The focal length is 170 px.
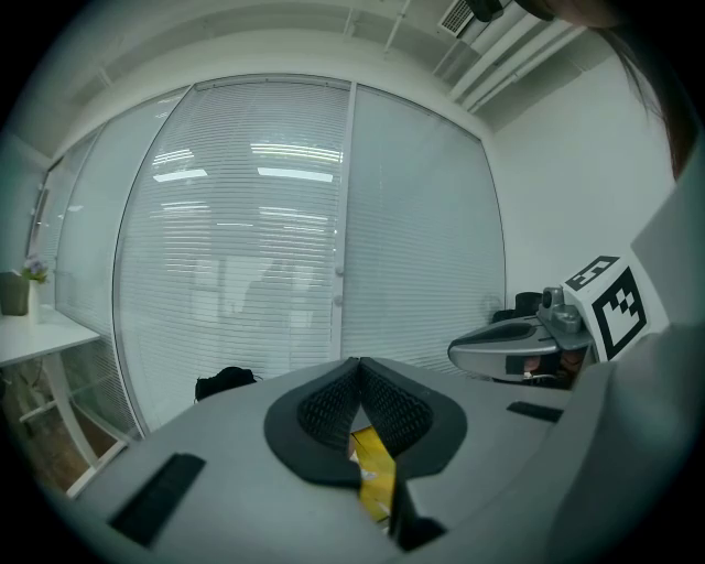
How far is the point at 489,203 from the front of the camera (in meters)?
0.892

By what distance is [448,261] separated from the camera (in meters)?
0.750

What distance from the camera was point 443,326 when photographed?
0.728 m

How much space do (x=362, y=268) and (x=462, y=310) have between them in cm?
57.7

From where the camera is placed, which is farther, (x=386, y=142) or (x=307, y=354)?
(x=386, y=142)

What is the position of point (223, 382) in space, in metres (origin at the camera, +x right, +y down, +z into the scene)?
(-0.387, 0.303, 0.367)

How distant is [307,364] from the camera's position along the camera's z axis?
56.2cm

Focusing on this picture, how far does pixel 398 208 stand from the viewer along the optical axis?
0.688 meters

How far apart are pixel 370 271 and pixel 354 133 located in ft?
2.240

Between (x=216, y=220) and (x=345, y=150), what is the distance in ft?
2.002

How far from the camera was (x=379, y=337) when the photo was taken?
63.8cm

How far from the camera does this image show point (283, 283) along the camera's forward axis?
554mm

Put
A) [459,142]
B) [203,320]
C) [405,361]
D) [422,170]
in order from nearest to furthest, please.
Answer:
[203,320], [405,361], [422,170], [459,142]

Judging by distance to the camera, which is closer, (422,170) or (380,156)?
(380,156)

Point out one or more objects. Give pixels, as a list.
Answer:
- yellow box (373,477)

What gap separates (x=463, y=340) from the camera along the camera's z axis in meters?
0.144

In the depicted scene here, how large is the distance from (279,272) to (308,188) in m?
0.343

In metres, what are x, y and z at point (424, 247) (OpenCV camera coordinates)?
(0.317, -0.149, 0.714)
